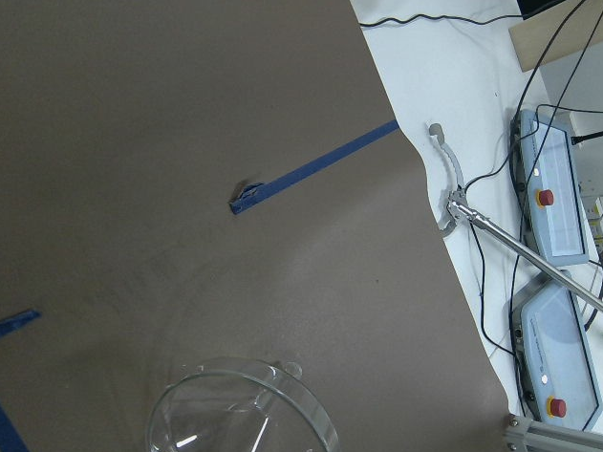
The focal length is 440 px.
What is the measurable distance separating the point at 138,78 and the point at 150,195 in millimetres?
77

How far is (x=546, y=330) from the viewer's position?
2.493 ft

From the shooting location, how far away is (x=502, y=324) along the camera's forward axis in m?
0.725

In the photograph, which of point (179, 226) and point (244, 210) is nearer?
point (179, 226)

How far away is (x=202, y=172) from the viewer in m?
0.309

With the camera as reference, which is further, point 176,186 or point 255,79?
point 255,79

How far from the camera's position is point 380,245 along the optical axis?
0.413 meters

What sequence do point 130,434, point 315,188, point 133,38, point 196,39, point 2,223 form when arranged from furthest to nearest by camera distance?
point 315,188
point 196,39
point 133,38
point 130,434
point 2,223

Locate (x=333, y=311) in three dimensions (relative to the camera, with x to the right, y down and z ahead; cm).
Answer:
(2.7, 7.1, 36.8)

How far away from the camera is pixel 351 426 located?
36.4 centimetres

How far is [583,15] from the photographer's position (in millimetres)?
798

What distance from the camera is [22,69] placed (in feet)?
0.815

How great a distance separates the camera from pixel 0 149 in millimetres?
237

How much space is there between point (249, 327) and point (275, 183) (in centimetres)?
11.1

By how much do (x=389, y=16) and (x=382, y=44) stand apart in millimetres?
52

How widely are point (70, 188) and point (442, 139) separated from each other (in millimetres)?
540

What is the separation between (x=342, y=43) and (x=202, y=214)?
8.80 inches

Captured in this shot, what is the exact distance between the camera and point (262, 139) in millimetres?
344

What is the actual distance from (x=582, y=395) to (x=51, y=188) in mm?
934

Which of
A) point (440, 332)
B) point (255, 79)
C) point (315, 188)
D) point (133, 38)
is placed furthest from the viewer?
point (440, 332)

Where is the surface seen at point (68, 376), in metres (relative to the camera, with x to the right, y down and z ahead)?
(-0.128, 0.083, 0.243)

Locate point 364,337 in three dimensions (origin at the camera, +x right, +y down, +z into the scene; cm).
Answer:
(5.5, 9.8, 38.6)

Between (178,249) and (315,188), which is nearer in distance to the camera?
(178,249)
